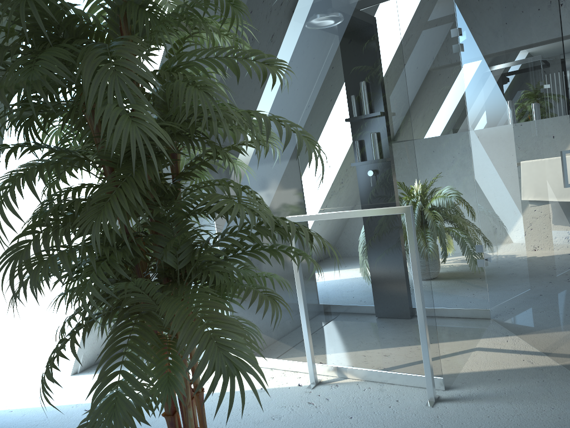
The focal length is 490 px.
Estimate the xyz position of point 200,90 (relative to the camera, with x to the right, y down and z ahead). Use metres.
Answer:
(-0.18, -0.26, 1.06)

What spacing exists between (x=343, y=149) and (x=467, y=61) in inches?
43.0

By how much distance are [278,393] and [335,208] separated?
96 cm

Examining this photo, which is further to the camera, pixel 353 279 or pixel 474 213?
pixel 474 213

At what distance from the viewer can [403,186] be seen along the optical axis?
2200mm

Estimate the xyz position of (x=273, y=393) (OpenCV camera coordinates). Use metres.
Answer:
(-0.06, 0.89, 2.46)

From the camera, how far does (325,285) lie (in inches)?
98.4

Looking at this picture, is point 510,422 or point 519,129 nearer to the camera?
point 510,422

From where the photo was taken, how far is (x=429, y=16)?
300cm

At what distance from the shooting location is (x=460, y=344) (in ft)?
8.99

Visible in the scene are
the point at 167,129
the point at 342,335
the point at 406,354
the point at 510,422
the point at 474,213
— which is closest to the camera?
the point at 167,129

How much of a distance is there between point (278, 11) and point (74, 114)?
4.64 feet

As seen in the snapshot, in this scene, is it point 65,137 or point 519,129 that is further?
point 519,129

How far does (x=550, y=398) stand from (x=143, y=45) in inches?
80.2

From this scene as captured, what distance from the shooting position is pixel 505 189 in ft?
8.56

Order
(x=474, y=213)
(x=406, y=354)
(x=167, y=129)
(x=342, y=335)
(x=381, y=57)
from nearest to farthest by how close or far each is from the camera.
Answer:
(x=167, y=129) < (x=381, y=57) < (x=406, y=354) < (x=342, y=335) < (x=474, y=213)

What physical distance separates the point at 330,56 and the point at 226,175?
2.87 feet

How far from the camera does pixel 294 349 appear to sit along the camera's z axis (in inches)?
105

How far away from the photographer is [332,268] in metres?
2.47

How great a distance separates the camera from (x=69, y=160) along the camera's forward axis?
4.04 feet

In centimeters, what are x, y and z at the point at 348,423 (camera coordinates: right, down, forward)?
(27, 88, 207)

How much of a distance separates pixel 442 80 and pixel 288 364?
1.91 metres

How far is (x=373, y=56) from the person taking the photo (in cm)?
219
